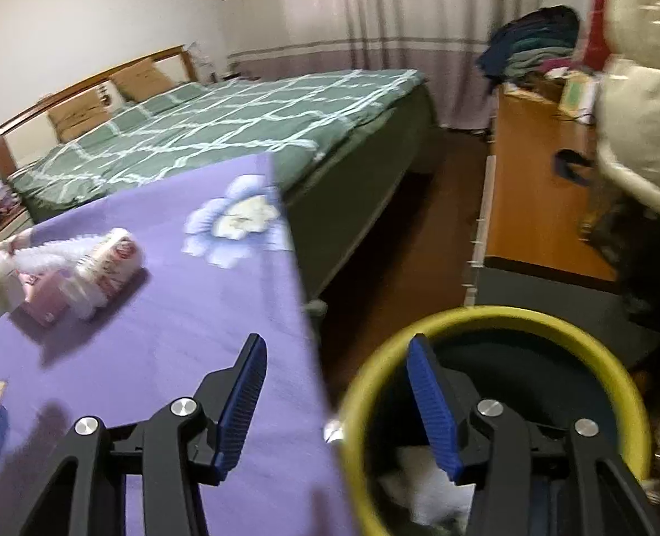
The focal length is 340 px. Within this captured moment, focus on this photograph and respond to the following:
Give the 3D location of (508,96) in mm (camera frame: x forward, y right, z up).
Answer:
(1301, 846, 811)

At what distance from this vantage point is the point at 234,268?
275 millimetres

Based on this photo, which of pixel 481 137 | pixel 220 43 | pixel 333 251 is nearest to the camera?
pixel 333 251

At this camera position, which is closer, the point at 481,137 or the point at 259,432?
the point at 259,432

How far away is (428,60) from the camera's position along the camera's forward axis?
225.8 cm

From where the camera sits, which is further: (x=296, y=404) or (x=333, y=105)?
(x=333, y=105)

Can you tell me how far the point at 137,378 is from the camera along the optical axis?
0.200 m

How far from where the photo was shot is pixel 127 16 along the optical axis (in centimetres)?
182.6

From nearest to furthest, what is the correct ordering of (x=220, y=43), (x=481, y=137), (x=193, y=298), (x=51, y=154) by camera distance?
(x=193, y=298)
(x=51, y=154)
(x=481, y=137)
(x=220, y=43)

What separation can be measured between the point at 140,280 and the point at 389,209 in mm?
1601

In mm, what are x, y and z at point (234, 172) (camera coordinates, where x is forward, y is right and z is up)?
(390, -117, 116)

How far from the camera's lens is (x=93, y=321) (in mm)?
249

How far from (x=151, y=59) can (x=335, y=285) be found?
2.457 meters

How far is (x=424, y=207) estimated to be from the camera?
1757 mm

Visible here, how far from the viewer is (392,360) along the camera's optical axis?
24.8cm

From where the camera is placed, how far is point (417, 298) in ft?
4.184

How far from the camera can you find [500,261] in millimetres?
505

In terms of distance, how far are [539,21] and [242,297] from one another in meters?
2.567

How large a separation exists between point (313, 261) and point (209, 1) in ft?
10.604

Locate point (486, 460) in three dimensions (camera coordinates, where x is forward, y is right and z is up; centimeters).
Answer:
(6.1, 3.4, -4.3)

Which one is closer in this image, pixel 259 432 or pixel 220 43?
pixel 259 432

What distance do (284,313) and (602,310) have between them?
0.538 metres

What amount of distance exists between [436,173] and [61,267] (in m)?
2.115
